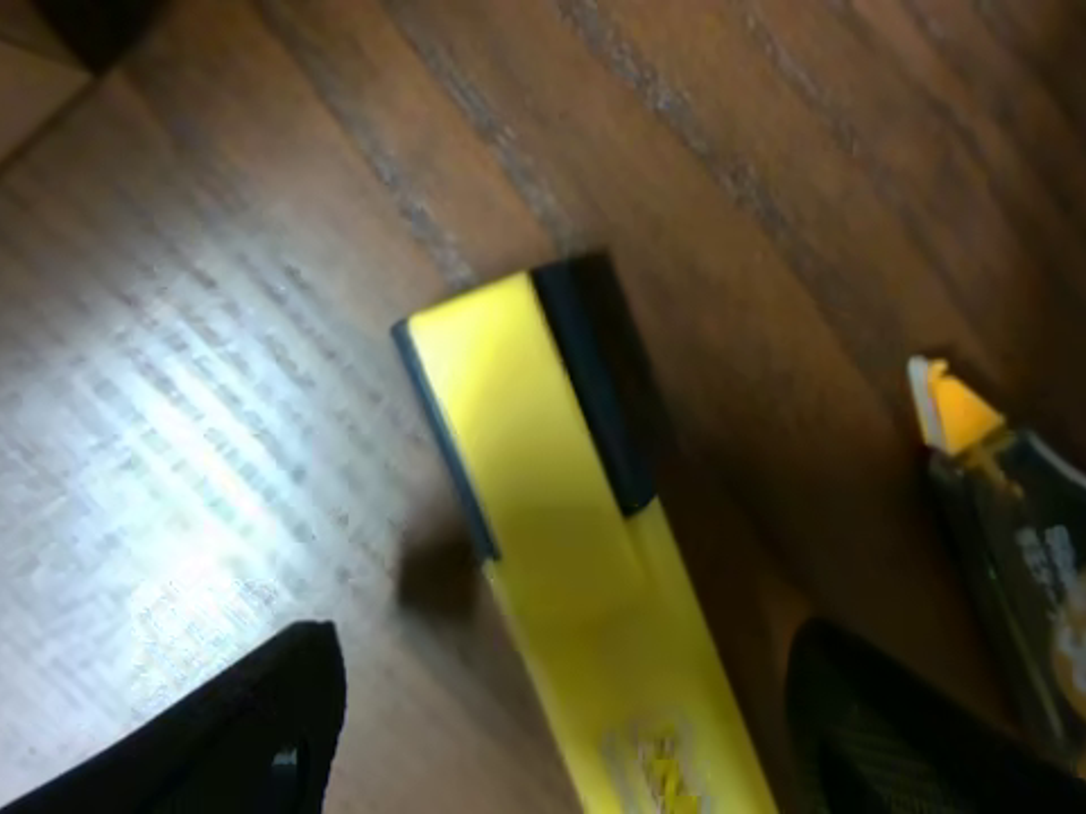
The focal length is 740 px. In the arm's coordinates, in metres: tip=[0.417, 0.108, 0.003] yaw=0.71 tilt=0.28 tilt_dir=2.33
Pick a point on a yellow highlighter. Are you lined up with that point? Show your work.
Yellow highlighter: at (566, 543)
Spot straight below the gripper: (557, 673)
Error right in the picture: about 0.002 m
Error up in the picture: about 0.017 m
Picture right, in the arm's axes = (cos(yaw), sin(yaw)) = (cos(0.71), sin(0.71)) = (0.758, 0.652)
Picture up, in the arm's axes = (-sin(yaw), cos(yaw)) = (-0.652, 0.758)
Move = error right * picture right + error up * picture up = 0.002 * (0.758, 0.652) + 0.017 * (-0.652, 0.758) = (-0.010, 0.014) m
New position = tip + move = (0.417, 0.108) + (-0.010, 0.014) = (0.407, 0.122) m
Distance to move = sqrt((-0.010)^2 + 0.014^2) = 0.017 m
Lined up (within 0.02 m)? 0.017 < 0.02, so yes
